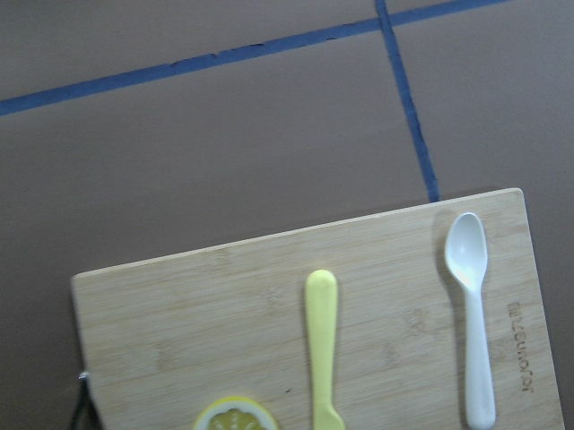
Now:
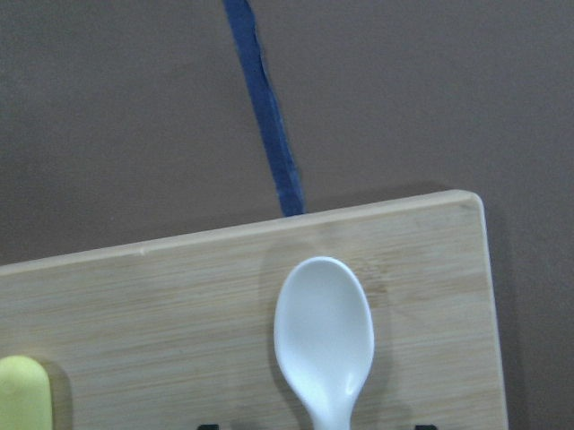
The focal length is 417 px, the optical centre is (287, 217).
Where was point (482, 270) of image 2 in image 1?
[525, 222]
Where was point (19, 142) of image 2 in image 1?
[303, 166]
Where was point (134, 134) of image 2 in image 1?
[361, 163]
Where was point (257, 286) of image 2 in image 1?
[431, 232]
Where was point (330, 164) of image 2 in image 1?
[451, 177]
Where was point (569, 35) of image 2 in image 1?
[545, 121]
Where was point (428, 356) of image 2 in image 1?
[506, 264]
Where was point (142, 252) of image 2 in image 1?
[378, 217]
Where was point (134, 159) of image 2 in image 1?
[361, 174]
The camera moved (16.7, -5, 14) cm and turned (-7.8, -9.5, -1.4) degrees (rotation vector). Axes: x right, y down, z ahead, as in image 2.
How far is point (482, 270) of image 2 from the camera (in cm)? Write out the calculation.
In image 1: (525, 222)
Lens distortion: small
Corrected for the turn = (525, 222) rotated by (7.8, 9.5, 1.4) degrees = (630, 169)
Shift in x = 630 - 482 = 148 px
Pixels from centre = 630 - 287 = 343 px
Depth = (focal length * move right - pixels from centre * move ahead) / shift = (417 * 16.7 - 343 * 14) / 148 = (6963.9 - 4802) / 148 = 2161.9 / 148 = 14.6 cm
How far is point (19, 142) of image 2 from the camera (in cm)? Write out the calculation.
In image 1: (303, 166)
Lens distortion: small
Corrected for the turn = (303, 166) rotated by (7.8, 9.5, 1.4) degrees = (377, 106)
Shift in x = 377 - 19 = 358 px
Pixels from centre = 377 - 287 = 90 px
Depth = (focal length * move right - pixels from centre * move ahead) / shift = (417 * 16.7 - 90 * 14) / 358 = (6963.9 - 1260) / 358 = 5703.9 / 358 = 15.9 cm
